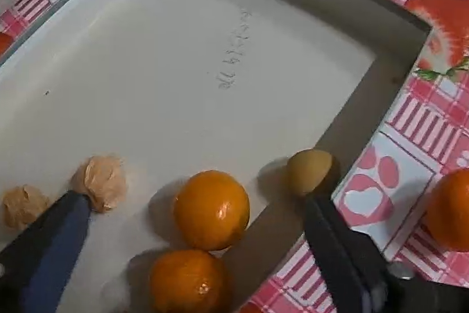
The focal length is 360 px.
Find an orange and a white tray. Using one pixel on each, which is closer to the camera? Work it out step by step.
Orange: pixel (211, 206), depth: about 14.5 cm
White tray: pixel (127, 70), depth: about 22.5 cm
Comparison: 14.5 < 22.5
Closer to the camera: orange
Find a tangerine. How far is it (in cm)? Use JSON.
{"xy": [189, 283], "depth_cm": 12.7}
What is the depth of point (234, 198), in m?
0.148
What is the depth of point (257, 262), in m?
0.153
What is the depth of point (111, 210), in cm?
18.1
